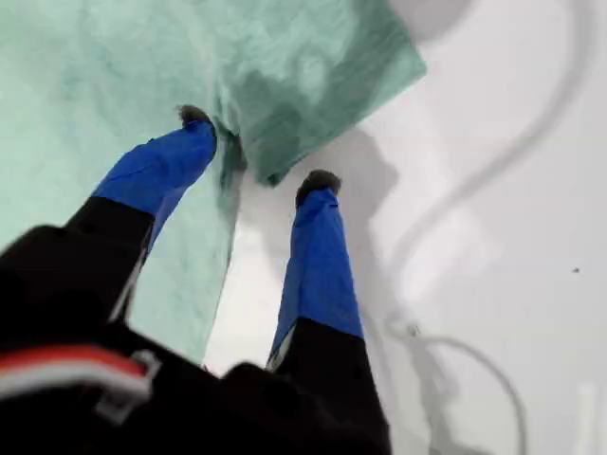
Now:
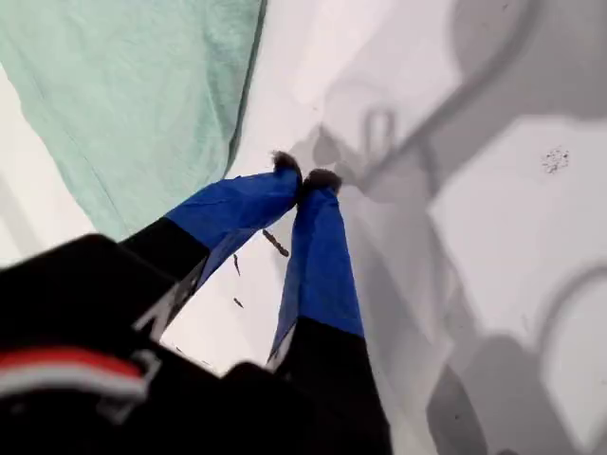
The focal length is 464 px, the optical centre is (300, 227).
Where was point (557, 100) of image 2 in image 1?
hidden
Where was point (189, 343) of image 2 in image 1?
out of view
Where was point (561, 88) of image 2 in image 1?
hidden
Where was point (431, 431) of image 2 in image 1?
out of view
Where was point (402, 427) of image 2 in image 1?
out of view
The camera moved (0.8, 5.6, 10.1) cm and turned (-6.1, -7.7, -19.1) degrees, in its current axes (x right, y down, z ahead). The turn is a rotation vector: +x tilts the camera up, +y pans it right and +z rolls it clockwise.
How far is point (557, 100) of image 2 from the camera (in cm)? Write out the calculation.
In image 1: hidden, so can't triangulate
Depth ≈ 15.7 cm
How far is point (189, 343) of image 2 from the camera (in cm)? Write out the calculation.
In image 1: out of view, so can't triangulate
Depth ≈ 29.2 cm
